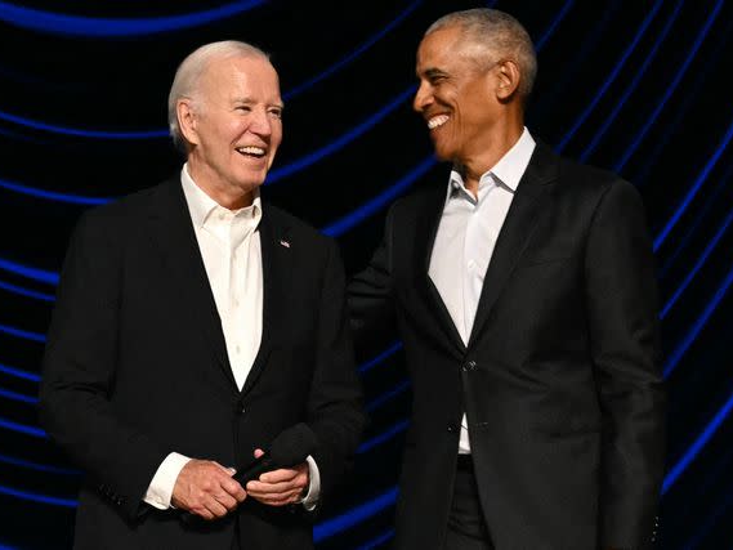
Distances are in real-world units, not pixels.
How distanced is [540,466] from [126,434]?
819 millimetres

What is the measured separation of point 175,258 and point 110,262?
0.14 m

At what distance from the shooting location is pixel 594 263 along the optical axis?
496cm

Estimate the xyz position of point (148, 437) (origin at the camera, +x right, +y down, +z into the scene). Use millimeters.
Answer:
(-394, 294, 4709)

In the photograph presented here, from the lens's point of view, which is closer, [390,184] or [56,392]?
[56,392]

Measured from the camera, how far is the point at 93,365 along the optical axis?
4740 mm

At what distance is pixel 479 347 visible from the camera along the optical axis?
4.99 metres

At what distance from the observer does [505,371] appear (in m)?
4.97

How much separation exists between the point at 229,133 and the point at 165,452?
0.72 metres

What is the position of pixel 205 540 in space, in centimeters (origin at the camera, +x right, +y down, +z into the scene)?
(-29, 48, 472)

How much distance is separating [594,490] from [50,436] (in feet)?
3.41

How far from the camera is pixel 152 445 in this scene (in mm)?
4647

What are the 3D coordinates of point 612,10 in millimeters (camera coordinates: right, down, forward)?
(679, -729, 7187)

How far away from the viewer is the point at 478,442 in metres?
4.93

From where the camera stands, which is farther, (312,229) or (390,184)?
(390,184)

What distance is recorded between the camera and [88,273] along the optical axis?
4.80 m

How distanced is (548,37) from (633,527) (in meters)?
2.68

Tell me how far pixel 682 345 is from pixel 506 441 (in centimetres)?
224

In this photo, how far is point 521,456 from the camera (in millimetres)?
4931

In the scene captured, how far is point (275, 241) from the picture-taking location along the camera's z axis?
519 centimetres
